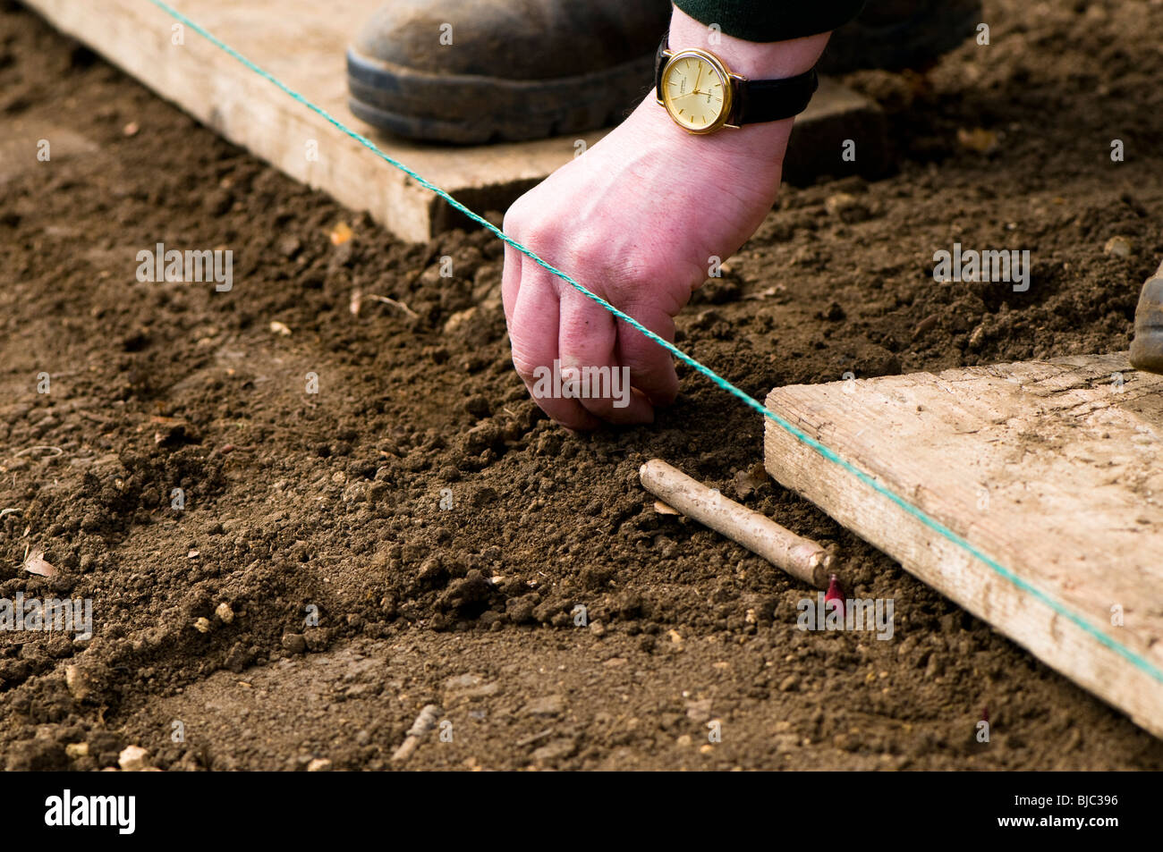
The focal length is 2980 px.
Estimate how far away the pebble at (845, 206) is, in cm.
142.2
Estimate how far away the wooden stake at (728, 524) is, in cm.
116.5
